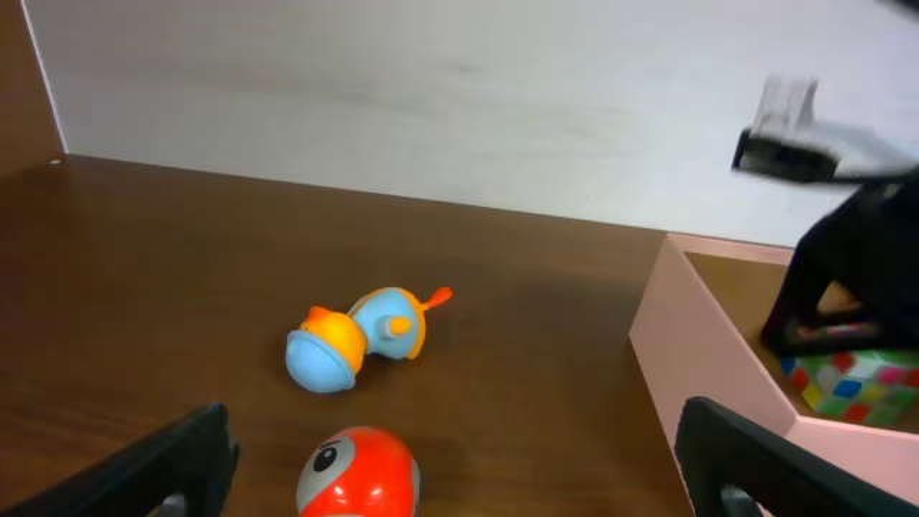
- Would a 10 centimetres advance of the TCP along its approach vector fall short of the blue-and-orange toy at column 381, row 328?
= Yes.
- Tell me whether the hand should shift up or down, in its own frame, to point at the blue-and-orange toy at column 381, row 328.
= Down.
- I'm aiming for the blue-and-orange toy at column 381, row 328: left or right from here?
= left
